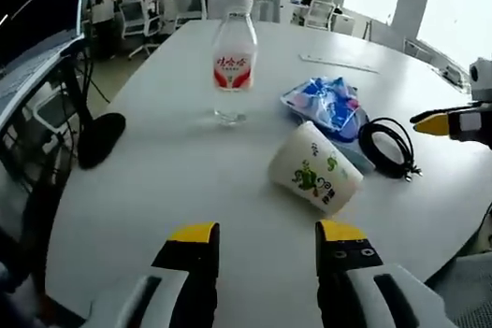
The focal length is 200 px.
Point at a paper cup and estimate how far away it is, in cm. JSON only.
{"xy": [309, 164], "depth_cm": 17.4}
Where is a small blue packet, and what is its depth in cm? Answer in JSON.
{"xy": [325, 101], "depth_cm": 27.7}
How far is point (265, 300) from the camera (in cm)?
12.4
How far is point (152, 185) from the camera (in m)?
0.19
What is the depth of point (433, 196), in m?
0.22
